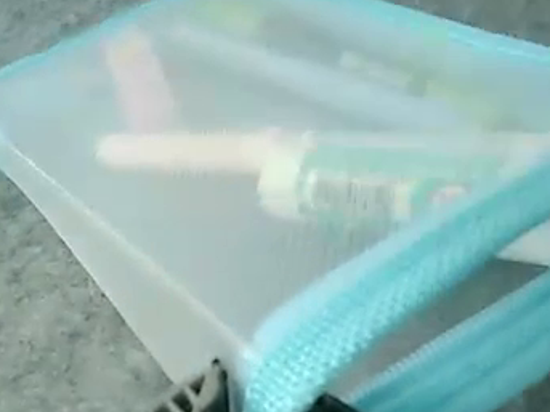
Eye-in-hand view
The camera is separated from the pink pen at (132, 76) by 244 millimetres.
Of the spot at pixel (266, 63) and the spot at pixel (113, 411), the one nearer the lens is the spot at pixel (113, 411).
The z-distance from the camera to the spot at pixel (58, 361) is 210 millimetres.
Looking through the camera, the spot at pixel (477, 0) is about 249 millimetres away.
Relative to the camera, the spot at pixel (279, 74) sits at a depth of 229 millimetres.
